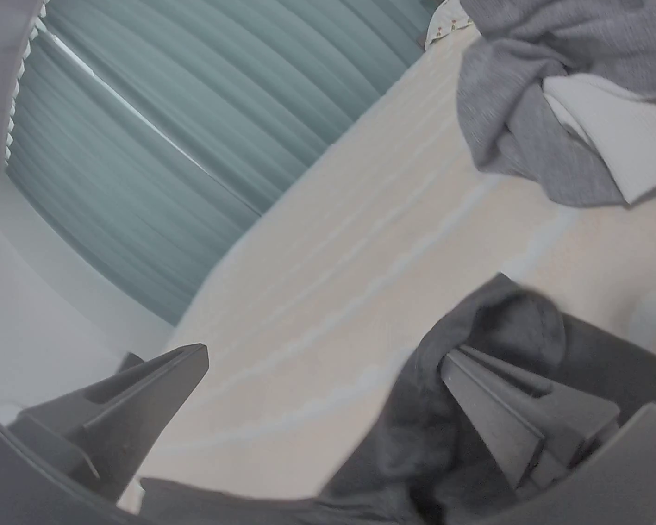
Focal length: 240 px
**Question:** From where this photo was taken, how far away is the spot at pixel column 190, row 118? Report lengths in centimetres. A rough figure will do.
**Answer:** Maybe 107 centimetres.

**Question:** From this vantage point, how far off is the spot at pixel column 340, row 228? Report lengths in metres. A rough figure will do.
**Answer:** Maybe 0.34 metres.

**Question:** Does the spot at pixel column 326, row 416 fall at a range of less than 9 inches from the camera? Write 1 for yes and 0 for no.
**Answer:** 1

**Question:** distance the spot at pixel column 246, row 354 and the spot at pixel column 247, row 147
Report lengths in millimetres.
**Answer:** They're about 1200 millimetres apart.

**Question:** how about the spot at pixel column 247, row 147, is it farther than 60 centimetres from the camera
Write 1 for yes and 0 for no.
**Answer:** 1

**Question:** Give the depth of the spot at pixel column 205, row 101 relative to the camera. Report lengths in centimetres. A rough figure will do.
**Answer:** That's 102 centimetres.

